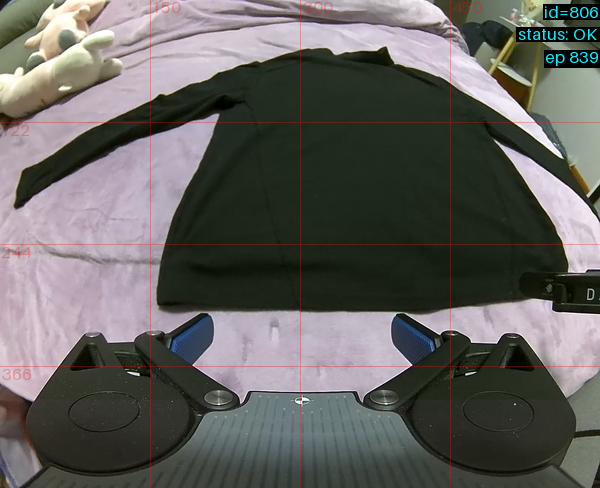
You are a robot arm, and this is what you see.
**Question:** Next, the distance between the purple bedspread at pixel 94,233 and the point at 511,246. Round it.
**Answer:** 47 centimeters

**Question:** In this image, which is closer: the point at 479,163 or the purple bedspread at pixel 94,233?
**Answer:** The purple bedspread at pixel 94,233

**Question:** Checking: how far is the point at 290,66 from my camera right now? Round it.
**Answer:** 45 centimeters

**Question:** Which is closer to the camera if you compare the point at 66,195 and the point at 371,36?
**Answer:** The point at 66,195

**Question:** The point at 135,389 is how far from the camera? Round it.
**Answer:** 6 centimeters

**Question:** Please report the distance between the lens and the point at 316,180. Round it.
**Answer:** 29 centimeters

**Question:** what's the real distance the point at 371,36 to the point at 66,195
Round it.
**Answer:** 82 centimeters

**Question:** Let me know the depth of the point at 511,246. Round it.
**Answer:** 25 centimeters

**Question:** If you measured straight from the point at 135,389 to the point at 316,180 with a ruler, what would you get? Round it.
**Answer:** 26 centimeters

